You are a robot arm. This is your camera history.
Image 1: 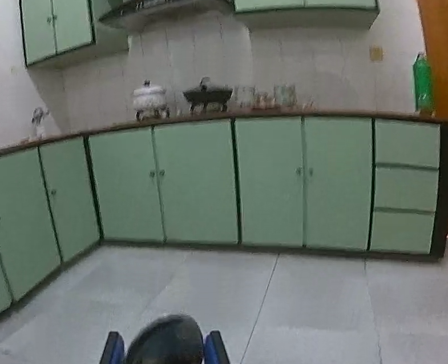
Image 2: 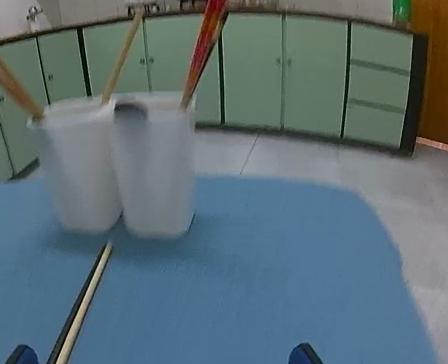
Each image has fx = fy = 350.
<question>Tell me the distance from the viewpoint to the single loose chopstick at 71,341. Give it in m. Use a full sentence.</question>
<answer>In camera coordinates, the single loose chopstick at 71,341 has a depth of 0.21 metres.</answer>
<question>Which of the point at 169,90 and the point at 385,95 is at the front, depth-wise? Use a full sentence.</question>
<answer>The point at 169,90 and the point at 385,95 differ in depth, and the closer of them is the point at 385,95.</answer>
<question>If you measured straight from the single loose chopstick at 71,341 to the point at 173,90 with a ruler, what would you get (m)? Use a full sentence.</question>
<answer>The distance from the single loose chopstick at 71,341 to the point at 173,90 is 2.06 metres.</answer>
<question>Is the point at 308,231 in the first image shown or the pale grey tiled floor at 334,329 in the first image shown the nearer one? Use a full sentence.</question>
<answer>Depth-wise, of the point at 308,231 in the first image shown and the pale grey tiled floor at 334,329 in the first image shown, the nearer is the pale grey tiled floor at 334,329 in the first image shown.</answer>
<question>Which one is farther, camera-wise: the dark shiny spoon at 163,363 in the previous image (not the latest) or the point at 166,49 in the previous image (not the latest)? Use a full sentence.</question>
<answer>Of the dark shiny spoon at 163,363 in the previous image (not the latest) and the point at 166,49 in the previous image (not the latest), the one with the larger depth is the point at 166,49 in the previous image (not the latest).</answer>
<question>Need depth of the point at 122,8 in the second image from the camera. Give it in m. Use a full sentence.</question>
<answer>The depth of the point at 122,8 in the second image is 2.44 metres.</answer>
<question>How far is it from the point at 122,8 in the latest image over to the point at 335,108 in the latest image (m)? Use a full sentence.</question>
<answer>The 3D distance between the point at 122,8 in the latest image and the point at 335,108 in the latest image comes to 1.74 metres.</answer>
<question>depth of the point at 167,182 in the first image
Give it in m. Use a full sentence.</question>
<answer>The estimated depth of the point at 167,182 in the first image from the camera is 1.99 metres.</answer>
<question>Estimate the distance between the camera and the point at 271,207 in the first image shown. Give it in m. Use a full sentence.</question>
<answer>The distance from the camera to the point at 271,207 in the first image shown comes out to 1.86 metres.</answer>
